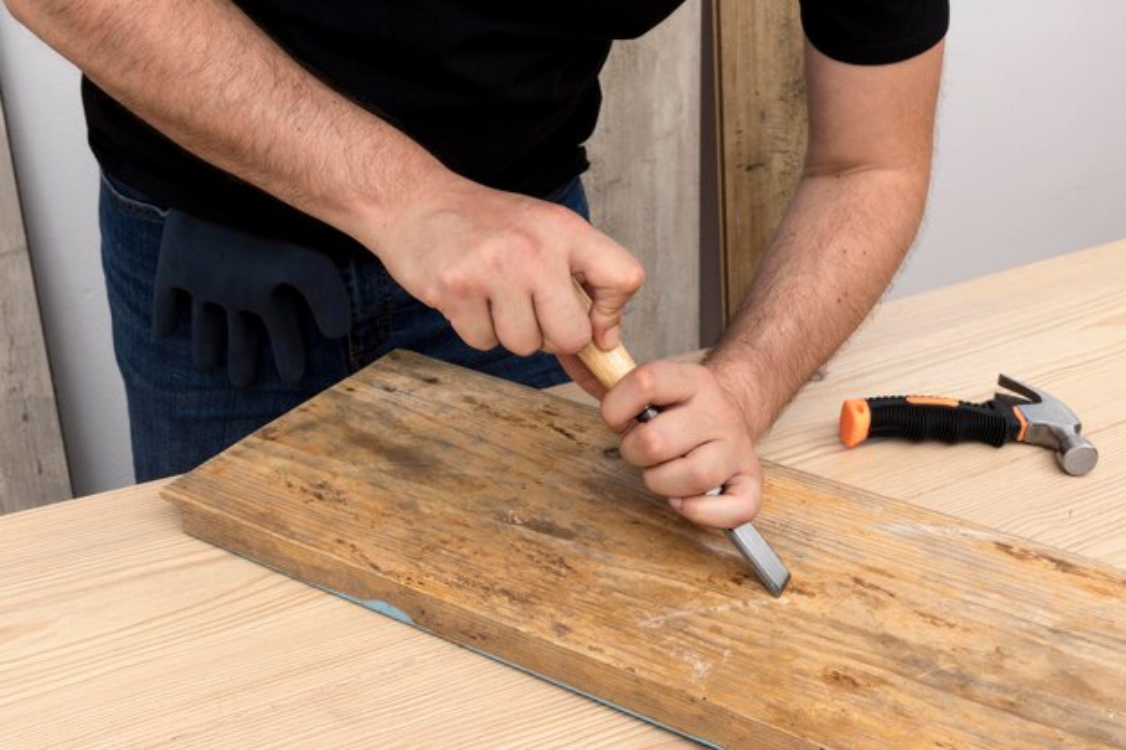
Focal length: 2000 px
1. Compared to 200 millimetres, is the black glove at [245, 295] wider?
nope
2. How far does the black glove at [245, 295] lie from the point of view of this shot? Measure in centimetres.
It's roughly 158 centimetres from the lens.
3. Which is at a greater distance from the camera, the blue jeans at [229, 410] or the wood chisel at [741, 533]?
The blue jeans is the more distant one.
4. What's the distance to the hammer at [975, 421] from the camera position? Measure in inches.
That's 59 inches.
